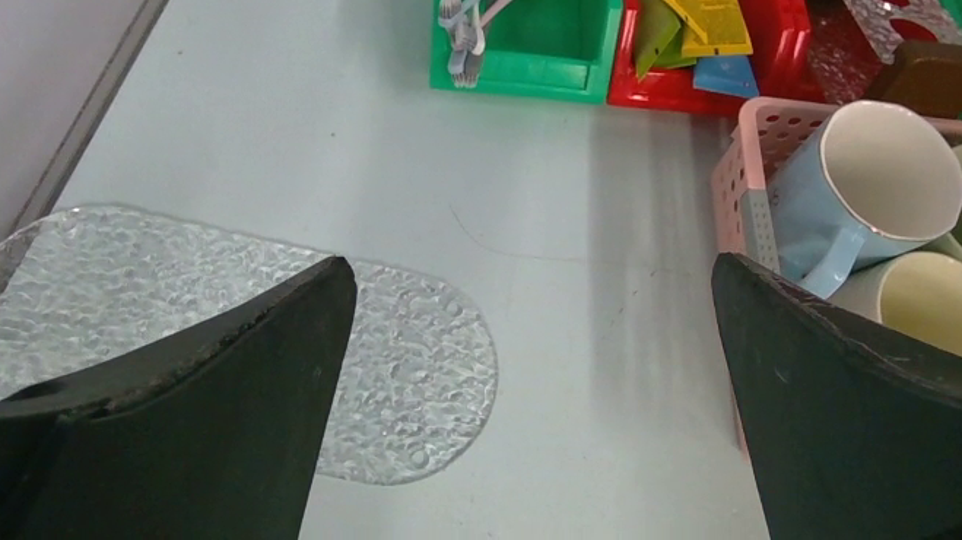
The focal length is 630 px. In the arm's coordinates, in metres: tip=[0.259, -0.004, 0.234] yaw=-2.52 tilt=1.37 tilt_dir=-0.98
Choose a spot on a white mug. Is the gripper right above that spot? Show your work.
White mug: at (921, 292)
Where the gripper would land: (479, 419)
Offset right in the image: about 0.241 m
Offset up in the image: about 0.060 m
Image right, in the arm's axes = (cos(yaw), sin(yaw)) = (cos(-2.52), sin(-2.52)) = (-0.813, -0.582)
Image up, in the arm's axes = (-sin(yaw), cos(yaw)) = (0.582, -0.813)
Move = offset right * image right + offset up * image up = 0.241 * (-0.813, -0.582) + 0.060 * (0.582, -0.813) = (-0.161, -0.189) m
Target = tip + move = (0.259, -0.004) + (-0.161, -0.189) = (0.098, -0.193) m
Distance to move = sqrt((-0.161)^2 + (-0.189)^2) = 0.248 m
Lined up (within 0.02 m)? 0.248 >= 0.02, so no
